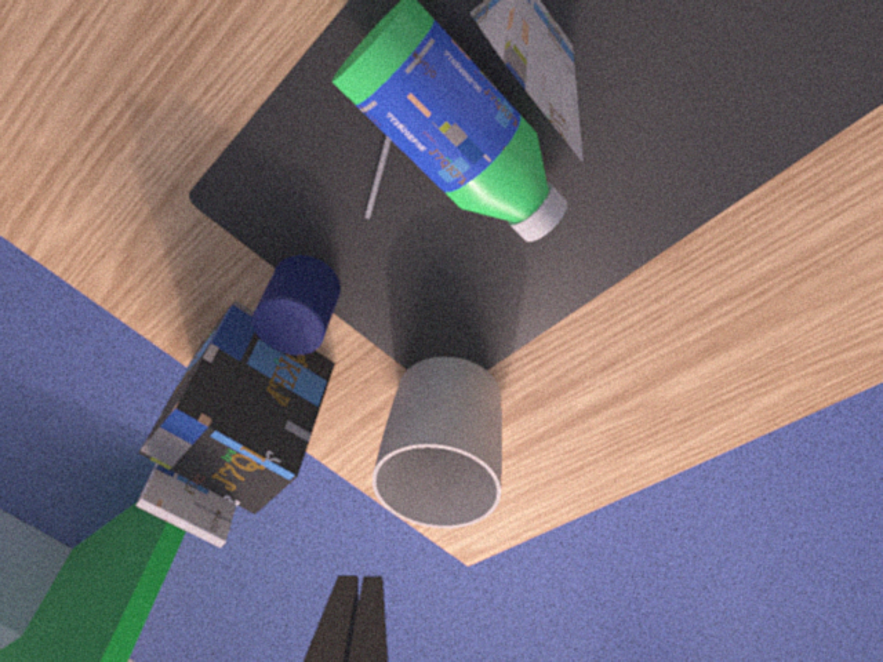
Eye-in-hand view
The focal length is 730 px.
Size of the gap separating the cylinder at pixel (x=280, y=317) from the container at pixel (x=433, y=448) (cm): 7 cm
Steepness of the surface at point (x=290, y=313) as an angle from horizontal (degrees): 0 degrees
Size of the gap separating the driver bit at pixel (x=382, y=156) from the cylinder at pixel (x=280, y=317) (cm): 5 cm
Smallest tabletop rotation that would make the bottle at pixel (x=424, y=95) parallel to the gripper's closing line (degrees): 44 degrees
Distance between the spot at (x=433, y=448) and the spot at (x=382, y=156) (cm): 22 cm
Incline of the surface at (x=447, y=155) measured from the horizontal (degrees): 6 degrees
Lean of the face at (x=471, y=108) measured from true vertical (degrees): 45 degrees
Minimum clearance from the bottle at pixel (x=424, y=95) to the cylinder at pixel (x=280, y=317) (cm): 11 cm
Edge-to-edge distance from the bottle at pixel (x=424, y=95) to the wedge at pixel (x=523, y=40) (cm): 1 cm
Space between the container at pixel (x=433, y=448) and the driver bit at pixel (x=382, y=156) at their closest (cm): 11 cm
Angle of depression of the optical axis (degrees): 50 degrees
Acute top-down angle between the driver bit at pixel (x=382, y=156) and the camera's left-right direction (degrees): 73 degrees
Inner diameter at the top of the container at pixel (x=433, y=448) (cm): 8 cm
